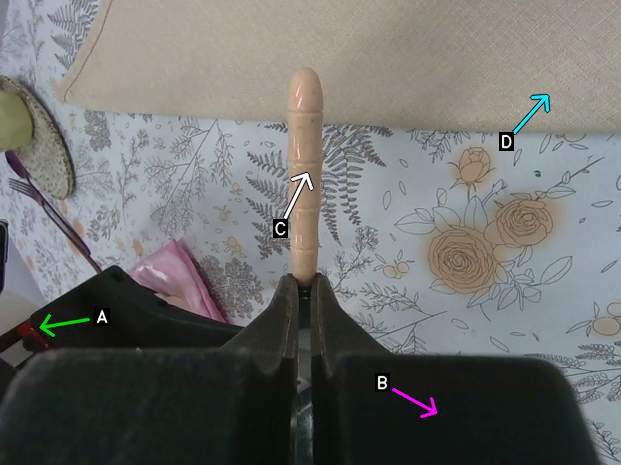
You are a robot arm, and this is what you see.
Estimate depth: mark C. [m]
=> 0.122 m
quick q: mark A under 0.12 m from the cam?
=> no
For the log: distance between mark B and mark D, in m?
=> 0.193 m
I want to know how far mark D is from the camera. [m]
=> 0.176 m
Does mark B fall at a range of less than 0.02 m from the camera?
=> no
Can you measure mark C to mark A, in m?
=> 0.155 m
